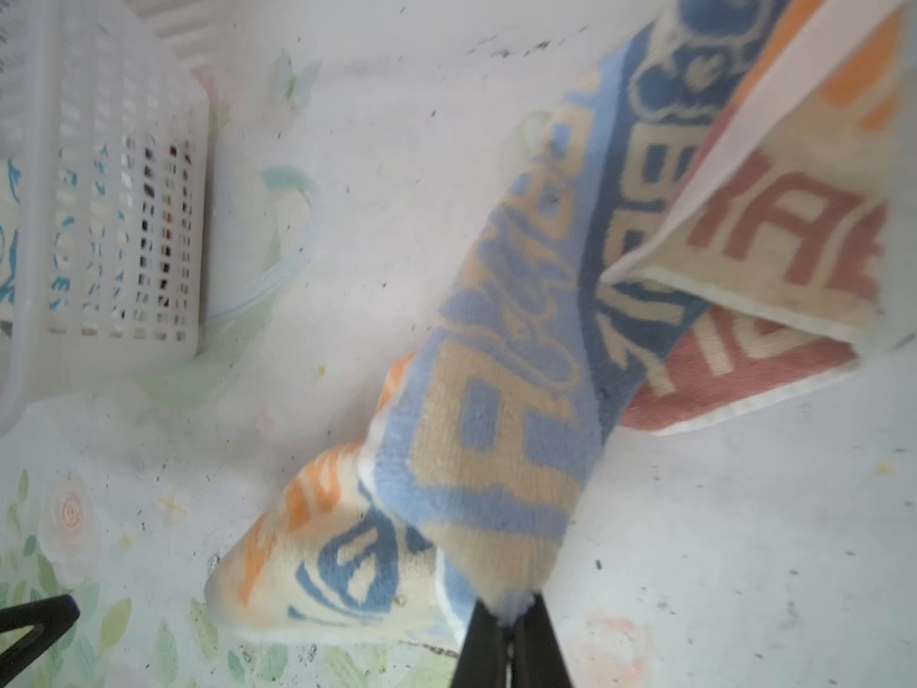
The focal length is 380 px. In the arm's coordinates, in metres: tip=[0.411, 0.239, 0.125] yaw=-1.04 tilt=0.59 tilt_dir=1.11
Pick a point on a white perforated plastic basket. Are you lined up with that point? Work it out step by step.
White perforated plastic basket: at (93, 106)
Where the gripper would land: (580, 470)
Error right in the image: about -0.243 m
Error up in the image: about 0.183 m
Image right, in the arm's axes = (cos(yaw), sin(yaw)) = (cos(-1.04), sin(-1.04)) = (0.506, -0.862)
Image up, in the arm's axes = (-sin(yaw), cos(yaw)) = (0.862, 0.506)
Move = error right * image right + error up * image up = -0.243 * (0.506, -0.862) + 0.183 * (0.862, 0.506) = (0.035, 0.302) m
Target = tip + move = (0.411, 0.239) + (0.035, 0.302) = (0.446, 0.541) m
Length of the move = sqrt(0.035^2 + 0.302^2) = 0.304 m
Lined up (within 0.02 m)? 0.304 >= 0.02, so no
